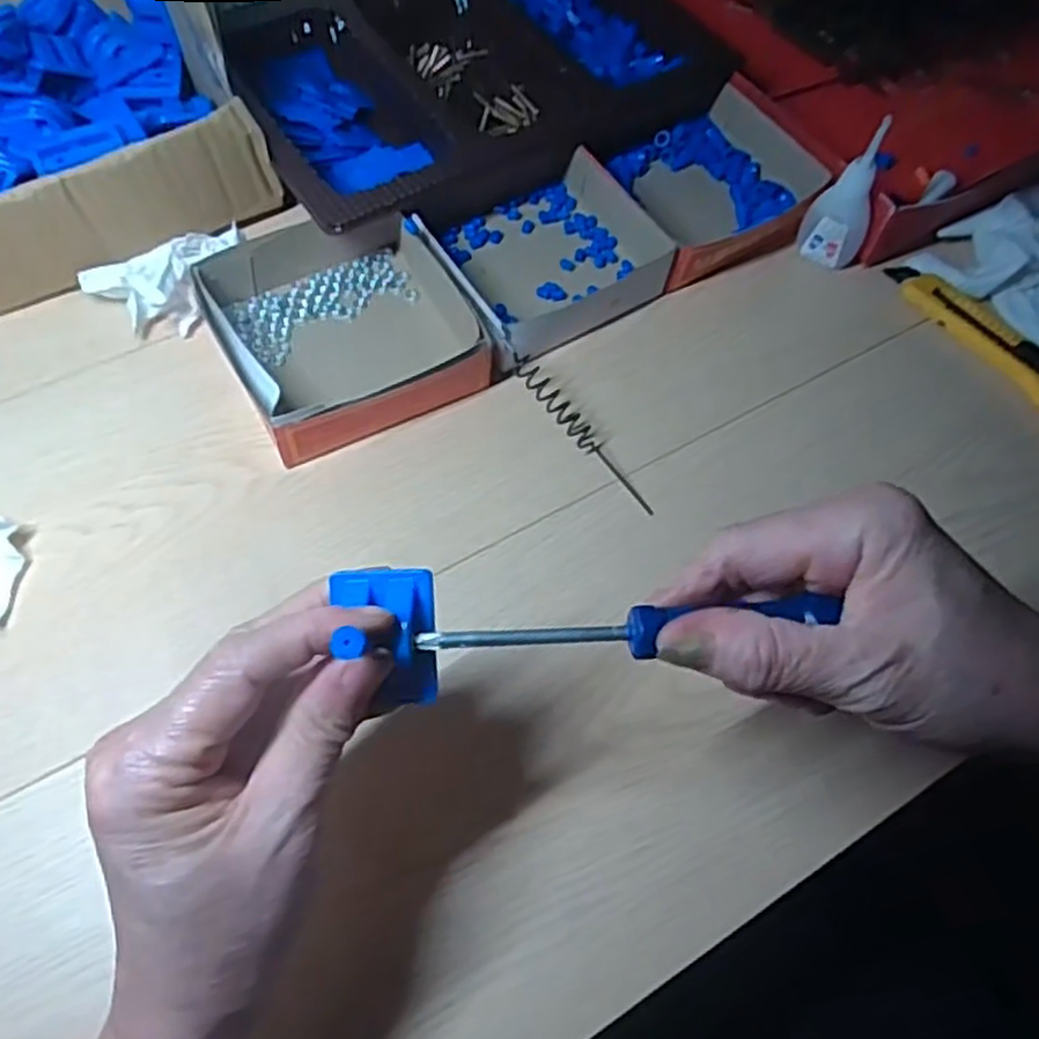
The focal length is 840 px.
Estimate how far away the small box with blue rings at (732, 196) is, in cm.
50.9
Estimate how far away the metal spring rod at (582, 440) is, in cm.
42.7
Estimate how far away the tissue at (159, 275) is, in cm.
44.9
